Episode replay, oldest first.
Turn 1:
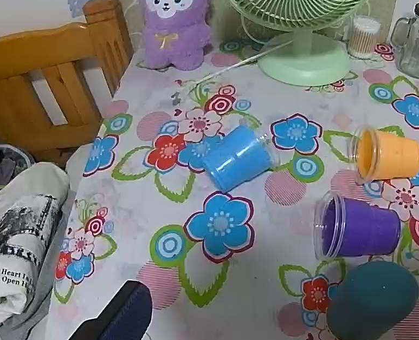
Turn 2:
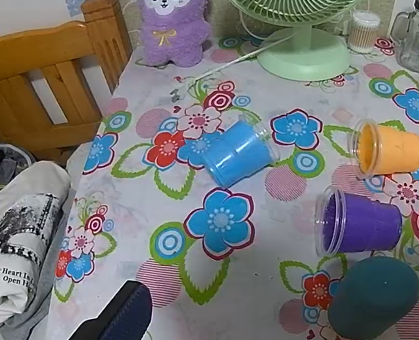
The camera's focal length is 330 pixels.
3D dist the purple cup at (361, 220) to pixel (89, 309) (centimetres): 31.8
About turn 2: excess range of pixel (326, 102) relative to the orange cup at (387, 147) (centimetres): 14.8
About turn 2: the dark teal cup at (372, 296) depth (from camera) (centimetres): 21.1
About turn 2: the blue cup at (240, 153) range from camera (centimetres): 38.9
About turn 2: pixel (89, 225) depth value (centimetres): 42.6
